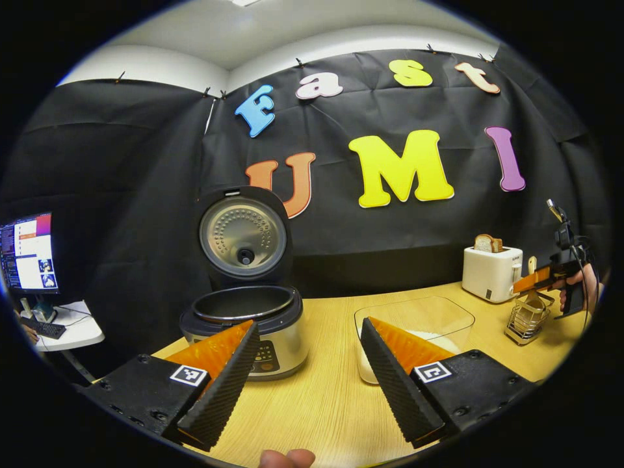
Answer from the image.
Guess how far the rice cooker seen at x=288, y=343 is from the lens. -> 24.5 centimeters
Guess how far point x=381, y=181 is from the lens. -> 64.0 centimeters
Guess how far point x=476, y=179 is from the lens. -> 50.1 centimeters
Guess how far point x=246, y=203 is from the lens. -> 38.7 centimeters
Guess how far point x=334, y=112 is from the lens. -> 69.9 centimeters
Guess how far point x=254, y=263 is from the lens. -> 42.9 centimeters
